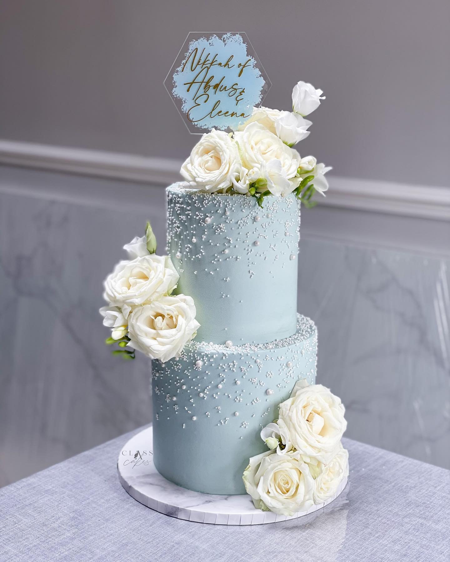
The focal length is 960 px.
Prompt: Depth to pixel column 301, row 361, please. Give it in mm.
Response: 1211 millimetres.

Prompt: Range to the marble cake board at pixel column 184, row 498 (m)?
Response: 1.185 metres.

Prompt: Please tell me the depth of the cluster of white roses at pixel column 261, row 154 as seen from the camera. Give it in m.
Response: 1.133 metres.

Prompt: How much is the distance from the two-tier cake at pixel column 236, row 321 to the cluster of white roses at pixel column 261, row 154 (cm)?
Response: 20.7 centimetres.

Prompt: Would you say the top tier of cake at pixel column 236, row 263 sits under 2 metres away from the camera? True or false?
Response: True.

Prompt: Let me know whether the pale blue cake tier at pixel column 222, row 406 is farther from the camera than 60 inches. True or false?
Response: False.

